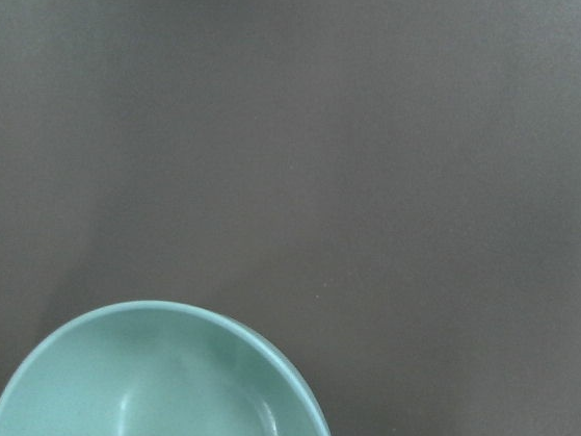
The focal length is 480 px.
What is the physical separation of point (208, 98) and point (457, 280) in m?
0.142

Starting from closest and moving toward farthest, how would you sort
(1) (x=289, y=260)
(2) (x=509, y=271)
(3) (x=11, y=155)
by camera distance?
(2) (x=509, y=271), (1) (x=289, y=260), (3) (x=11, y=155)

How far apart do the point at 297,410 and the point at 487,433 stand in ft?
0.255

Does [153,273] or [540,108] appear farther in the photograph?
[153,273]

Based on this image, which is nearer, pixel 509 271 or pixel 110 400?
pixel 509 271

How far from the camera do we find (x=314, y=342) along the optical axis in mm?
211

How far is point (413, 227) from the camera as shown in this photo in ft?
0.676

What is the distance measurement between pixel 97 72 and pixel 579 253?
239mm

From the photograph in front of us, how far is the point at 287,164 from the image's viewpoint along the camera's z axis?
22.1 centimetres

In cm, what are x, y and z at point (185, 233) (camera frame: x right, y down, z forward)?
(-4.9, 0.7, 22.9)

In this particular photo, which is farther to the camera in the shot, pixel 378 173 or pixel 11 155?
pixel 11 155

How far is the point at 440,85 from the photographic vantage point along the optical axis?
20.8 cm

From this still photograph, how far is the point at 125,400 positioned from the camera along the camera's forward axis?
22.4cm

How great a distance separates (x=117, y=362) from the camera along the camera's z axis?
0.215m

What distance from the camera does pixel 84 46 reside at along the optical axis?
0.817 feet

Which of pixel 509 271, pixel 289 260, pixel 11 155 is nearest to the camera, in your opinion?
pixel 509 271

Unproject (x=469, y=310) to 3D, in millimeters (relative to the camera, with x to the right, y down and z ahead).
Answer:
(74, 39, 198)

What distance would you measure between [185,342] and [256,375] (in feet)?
0.115

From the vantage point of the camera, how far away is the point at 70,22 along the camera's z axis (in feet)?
0.827

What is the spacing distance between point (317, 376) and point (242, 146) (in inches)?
4.30

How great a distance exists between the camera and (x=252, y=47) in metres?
0.229

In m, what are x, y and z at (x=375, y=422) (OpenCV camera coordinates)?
(0.036, 0.086, 0.203)

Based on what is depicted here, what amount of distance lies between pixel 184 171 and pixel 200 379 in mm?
96
